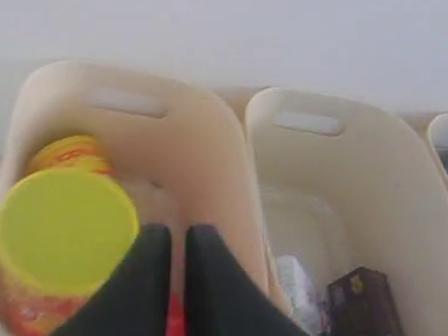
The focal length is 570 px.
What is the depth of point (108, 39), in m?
0.45
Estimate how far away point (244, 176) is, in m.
0.45
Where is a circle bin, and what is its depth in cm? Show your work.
Location: (343, 154)
Edges: (300, 259), (447, 194)
Span in pixels = sqrt((447 - 300)^2 + (259 - 194)^2) = 161 px
Actual span ≈ 15.7 cm
Distance from the camera = focal length * actual span / span in pixels = 570 * 15.7 / 161 = 55.6 cm
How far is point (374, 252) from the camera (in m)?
0.55
